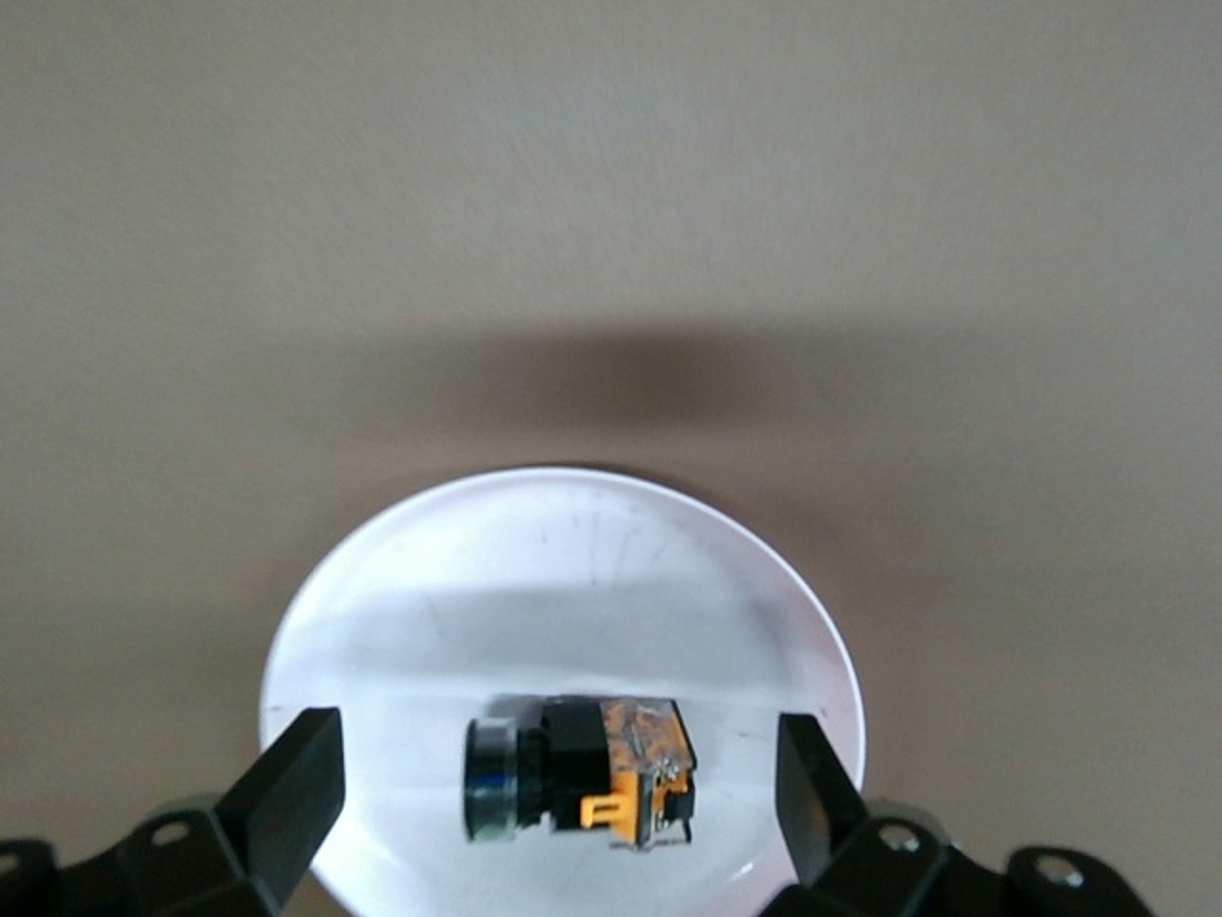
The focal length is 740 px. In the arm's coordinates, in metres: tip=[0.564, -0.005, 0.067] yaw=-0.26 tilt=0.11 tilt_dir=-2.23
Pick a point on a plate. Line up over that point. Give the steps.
Plate: pixel (573, 553)
Where the gripper would land: (588, 604)
Offset right in the image ≈ -0.005 m
Offset up in the image ≈ 0.017 m
Image right, in the arm's axes = (cos(yaw), sin(yaw)) = (cos(-0.26), sin(-0.26)) = (0.966, -0.257)
Image up, in the arm's axes = (-sin(yaw), cos(yaw)) = (0.257, 0.966)
Move = offset right × image right + offset up × image up = -0.005 × (0.966, -0.257) + 0.017 × (0.257, 0.966) = (0.000, 0.018) m
New position = tip + move = (0.564, -0.005) + (0.000, 0.018) = (0.564, 0.013) m
Distance to move = √(0.000² + 0.018²) = 0.018 m
Lined up already (within 0.02 m)? 0.018 < 0.02, so yes
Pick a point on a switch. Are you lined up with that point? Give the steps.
Switch: pixel (585, 770)
Where the gripper would land: (588, 604)
Offset right in the image ≈ 0.000 m
Offset up in the image ≈ -0.037 m
Image right, in the arm's axes = (cos(yaw), sin(yaw)) = (cos(-0.26), sin(-0.26)) = (0.966, -0.257)
Image up, in the arm's axes = (-sin(yaw), cos(yaw)) = (0.257, 0.966)
Move = offset right × image right + offset up × image up = 0.000 × (0.966, -0.257) + (-0.037) × (0.257, 0.966) = (-0.010, -0.036) m
New position = tip + move = (0.564, -0.005) + (-0.010, -0.036) = (0.554, -0.041) m
Distance to move = √((-0.010)² + (-0.036)²) = 0.037 m
Lined up (within 0.02 m)? 0.037 ≥ 0.02, so no
